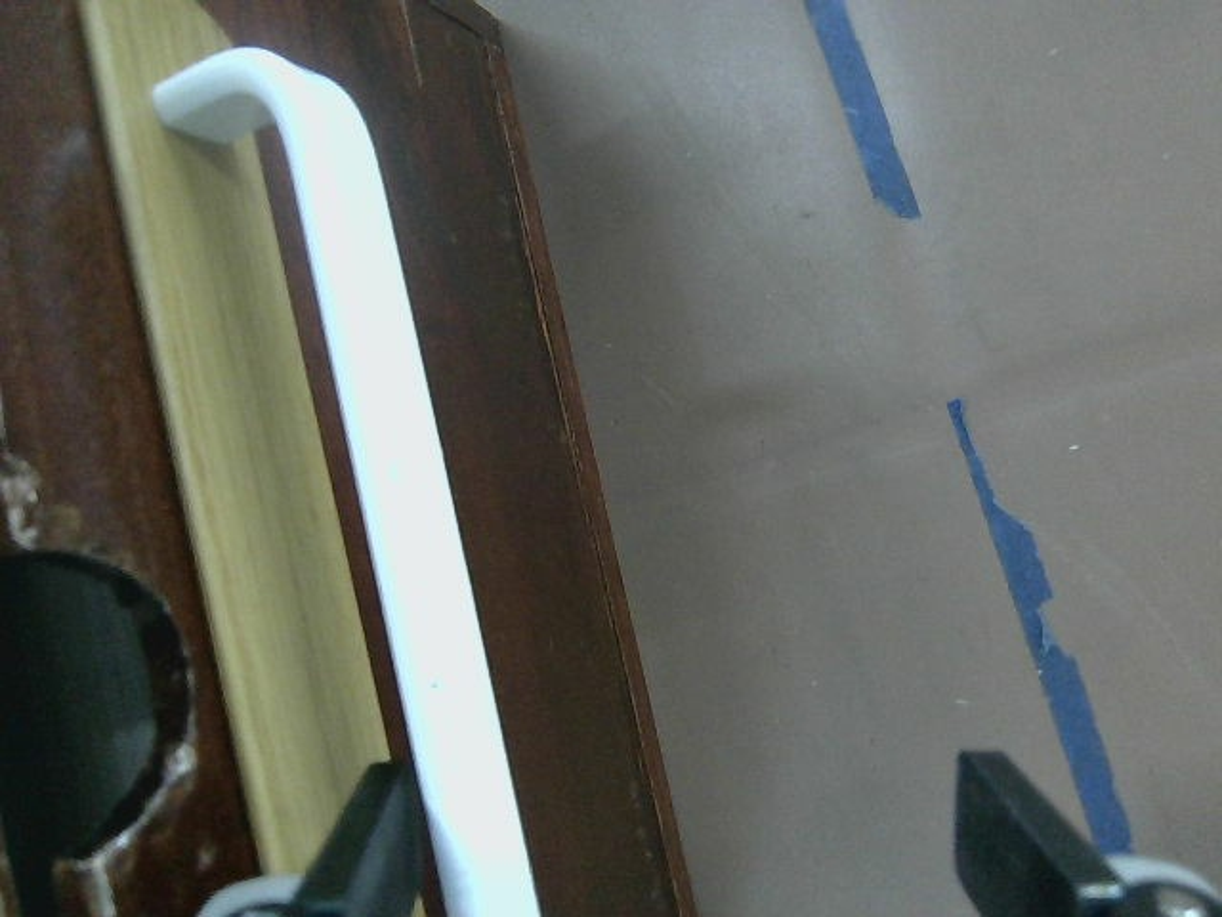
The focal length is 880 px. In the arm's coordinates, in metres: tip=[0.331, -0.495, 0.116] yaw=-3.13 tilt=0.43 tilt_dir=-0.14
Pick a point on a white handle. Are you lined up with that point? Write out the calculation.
White handle: at (243, 90)
Going straight down, the gripper lands at: (817, 638)
Offset right in the image ≈ -0.053 m
Offset up in the image ≈ 0.118 m
Image right, in the arm's axes = (cos(yaw), sin(yaw)) = (cos(-3.13), sin(-3.13)) = (-1.000, -0.012)
Image up, in the arm's axes = (-sin(yaw), cos(yaw)) = (0.012, -1.000)
Move = offset right × image right + offset up × image up = -0.053 × (-1.000, -0.012) + 0.118 × (0.012, -1.000) = (0.054, -0.117) m
Goal = tip + move = (0.331, -0.495) + (0.054, -0.117) = (0.385, -0.612) m
Length of the move = √(0.054² + (-0.117)²) = 0.129 m
Lined up (within 0.02 m)? 0.129 ≥ 0.02, so no
